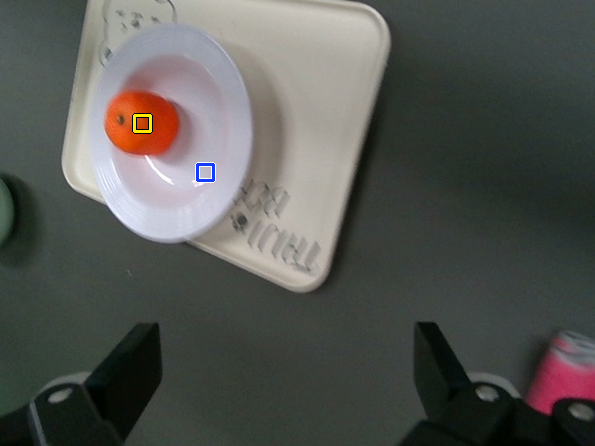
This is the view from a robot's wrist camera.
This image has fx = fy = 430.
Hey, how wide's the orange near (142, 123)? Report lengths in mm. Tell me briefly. I'd put it at 73 mm.
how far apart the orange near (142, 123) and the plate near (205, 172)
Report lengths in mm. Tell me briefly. About 81 mm.
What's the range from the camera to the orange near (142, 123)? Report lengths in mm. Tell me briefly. It's roughly 431 mm from the lens.
